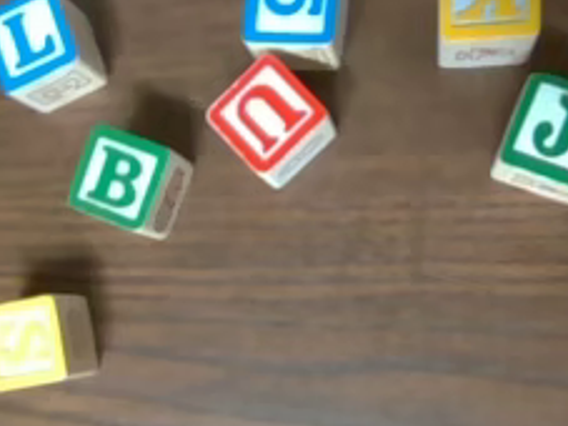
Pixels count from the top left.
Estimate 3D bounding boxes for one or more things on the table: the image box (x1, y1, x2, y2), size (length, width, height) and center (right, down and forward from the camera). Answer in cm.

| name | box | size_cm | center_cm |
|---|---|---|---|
| wooden letter block | [208, 55, 338, 188] | [3.2, 3.0, 3.0] | [-0.3, -2.9, 28.7] |
| wooden letter block | [70, 125, 193, 241] | [3.3, 3.0, 3.0] | [-5.2, -0.9, 29.3] |

